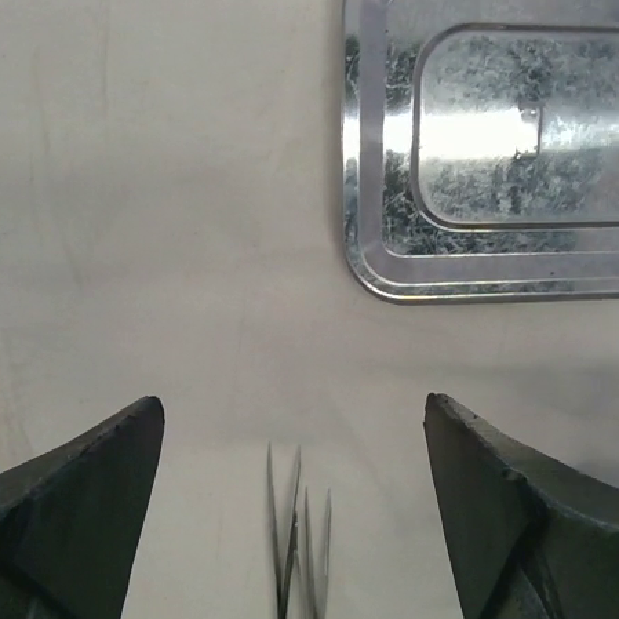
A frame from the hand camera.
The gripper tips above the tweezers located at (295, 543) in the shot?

yes

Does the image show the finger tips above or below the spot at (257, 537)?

above

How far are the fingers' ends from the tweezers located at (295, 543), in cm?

18.8 cm

